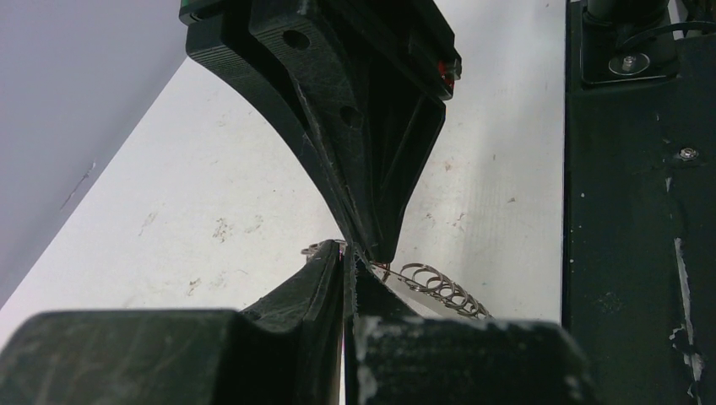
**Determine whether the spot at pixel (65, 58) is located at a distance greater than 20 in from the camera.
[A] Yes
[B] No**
[A] Yes

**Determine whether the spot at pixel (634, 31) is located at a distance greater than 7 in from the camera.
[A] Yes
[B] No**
[A] Yes

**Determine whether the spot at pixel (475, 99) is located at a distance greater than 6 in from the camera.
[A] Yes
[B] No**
[A] Yes

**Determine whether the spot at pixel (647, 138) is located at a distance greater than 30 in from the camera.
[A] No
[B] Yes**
[A] No

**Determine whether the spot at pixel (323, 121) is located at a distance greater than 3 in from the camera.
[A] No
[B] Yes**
[B] Yes

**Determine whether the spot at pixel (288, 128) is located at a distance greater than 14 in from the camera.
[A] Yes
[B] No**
[B] No

